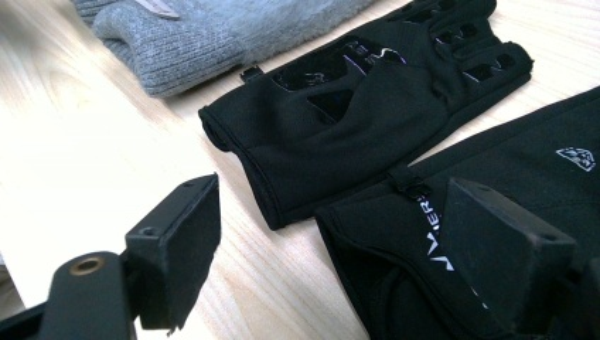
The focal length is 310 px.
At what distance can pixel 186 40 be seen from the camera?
6.75 inches

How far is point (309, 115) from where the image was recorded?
160 millimetres

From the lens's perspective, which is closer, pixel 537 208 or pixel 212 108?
pixel 537 208

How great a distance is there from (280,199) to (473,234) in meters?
0.076

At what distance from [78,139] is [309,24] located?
15.8 cm

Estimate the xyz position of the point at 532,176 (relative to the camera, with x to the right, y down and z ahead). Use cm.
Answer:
(10.0, 0.3, 13.1)

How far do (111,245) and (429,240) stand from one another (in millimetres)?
136

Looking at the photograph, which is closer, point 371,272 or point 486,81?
point 371,272

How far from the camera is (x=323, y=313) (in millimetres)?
120

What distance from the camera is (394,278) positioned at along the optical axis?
0.375ft

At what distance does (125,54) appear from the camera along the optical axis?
0.188m

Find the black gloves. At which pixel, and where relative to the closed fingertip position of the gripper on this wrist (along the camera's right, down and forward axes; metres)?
[367,106], offset (0.026, -0.039, 0.047)

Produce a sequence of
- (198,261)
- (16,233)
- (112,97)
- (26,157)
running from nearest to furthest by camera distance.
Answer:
(198,261)
(16,233)
(26,157)
(112,97)

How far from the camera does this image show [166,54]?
16.6 cm

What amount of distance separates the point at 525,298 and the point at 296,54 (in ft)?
0.608

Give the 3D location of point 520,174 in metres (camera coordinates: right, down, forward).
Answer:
(0.095, 0.002, 0.132)

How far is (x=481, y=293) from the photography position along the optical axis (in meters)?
0.076

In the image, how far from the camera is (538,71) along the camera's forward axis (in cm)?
18.7
